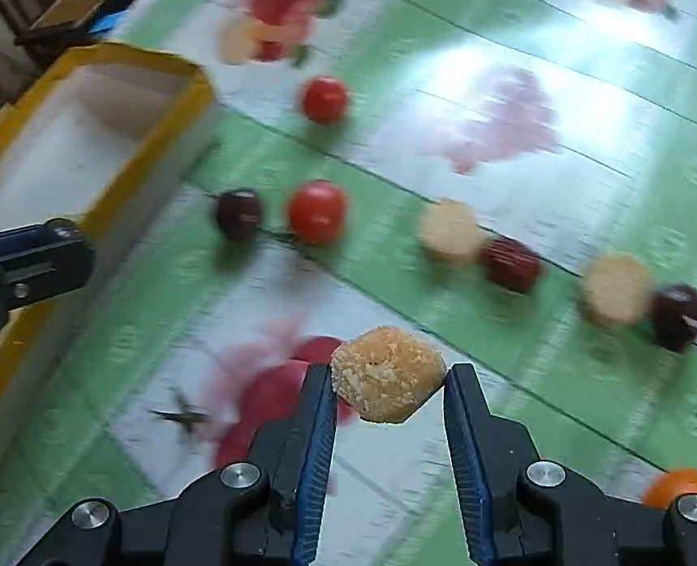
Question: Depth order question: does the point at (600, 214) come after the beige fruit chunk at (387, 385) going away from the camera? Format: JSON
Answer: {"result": true}

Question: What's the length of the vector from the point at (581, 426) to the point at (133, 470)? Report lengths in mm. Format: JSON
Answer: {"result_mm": 205}

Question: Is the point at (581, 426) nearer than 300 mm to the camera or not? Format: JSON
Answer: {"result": true}

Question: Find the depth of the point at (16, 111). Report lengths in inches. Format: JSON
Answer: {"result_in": 12.8}

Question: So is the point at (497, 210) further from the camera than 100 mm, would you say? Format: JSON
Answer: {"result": true}

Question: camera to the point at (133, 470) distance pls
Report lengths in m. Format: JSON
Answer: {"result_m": 0.217}

